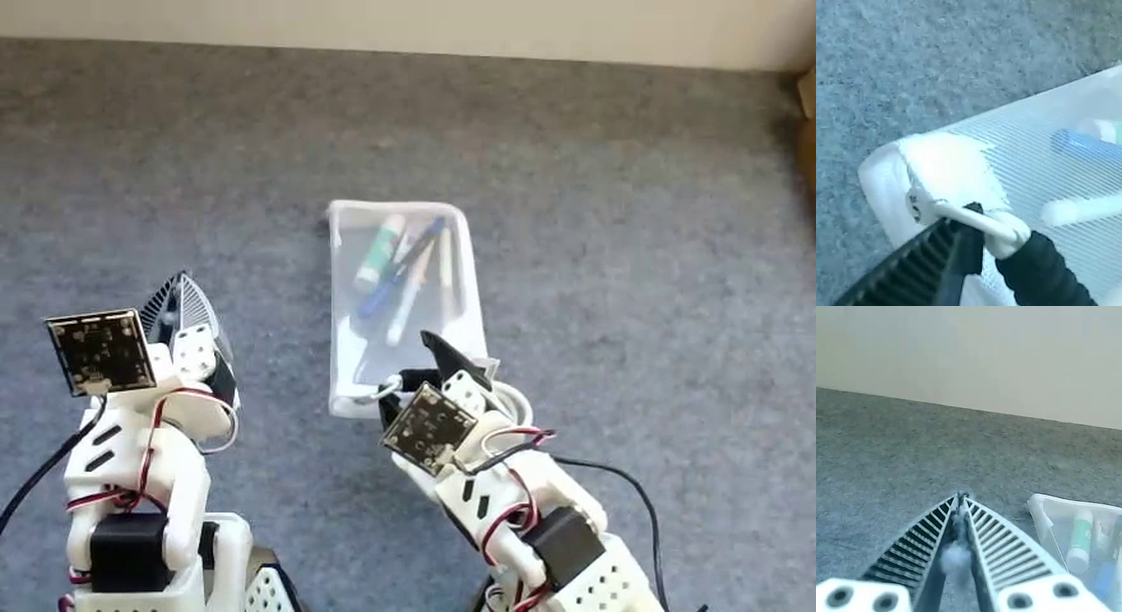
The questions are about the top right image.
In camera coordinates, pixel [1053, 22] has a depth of 12.2 inches.
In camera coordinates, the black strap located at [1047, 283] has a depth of 4.5 inches.
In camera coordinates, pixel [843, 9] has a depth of 10.1 inches.
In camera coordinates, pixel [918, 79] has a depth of 9.8 inches.
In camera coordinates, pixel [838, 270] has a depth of 7.4 inches.
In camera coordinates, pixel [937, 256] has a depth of 4.0 inches.
